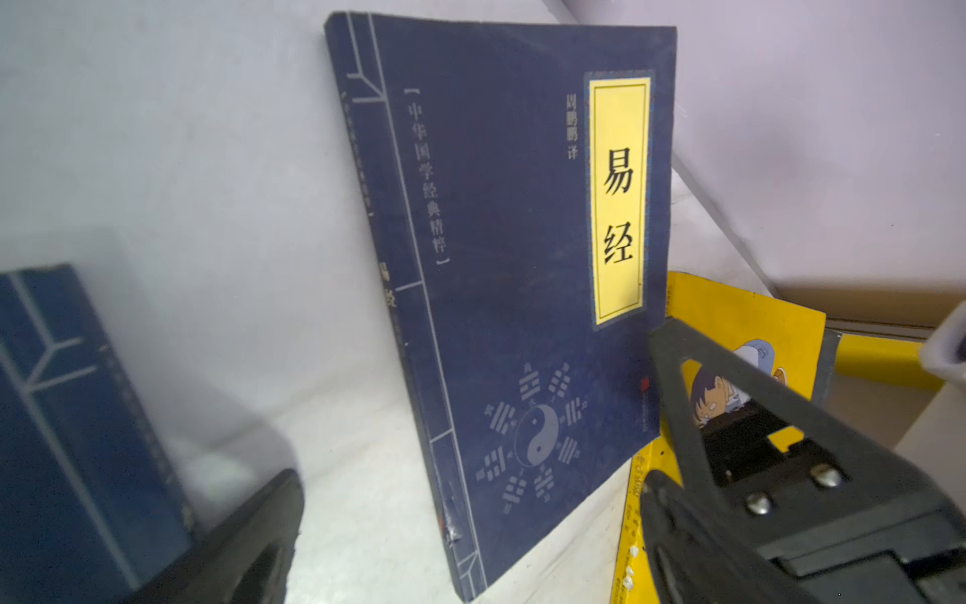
Moving sideways, through which edge could the yellow cartoon book @ [773, 332] leave the frame after the shorter trip: right or left?
A) left
B) right
Answer: B
If I exchange the positions of the yellow cartoon book @ [773, 332] and the dark book @ [507, 124], which way does the dark book @ [507, 124] travel in this photo, left or right?
A) right
B) left
Answer: A
Flicking between left and right images of a stereo camera here, which would appear to jump less: the yellow cartoon book @ [773, 332] or the dark book @ [507, 124]?
A) the dark book
B) the yellow cartoon book
Answer: B
Suppose a radar at the camera lens pinged once. Would the echo off the dark book @ [507, 124] arrive before the echo off the yellow cartoon book @ [773, 332]?
A) yes
B) no
Answer: A
